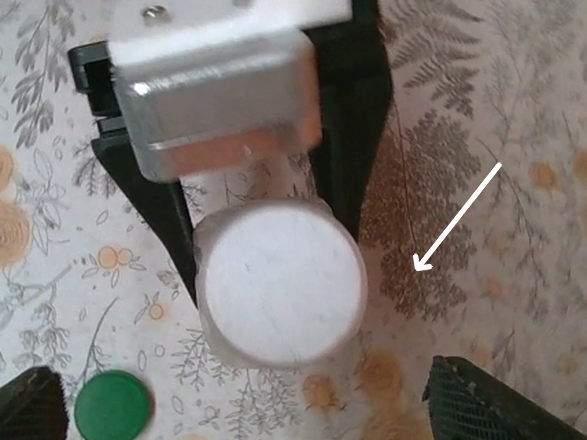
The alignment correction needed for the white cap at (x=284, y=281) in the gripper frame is 0.3 in right and 0.1 in up.
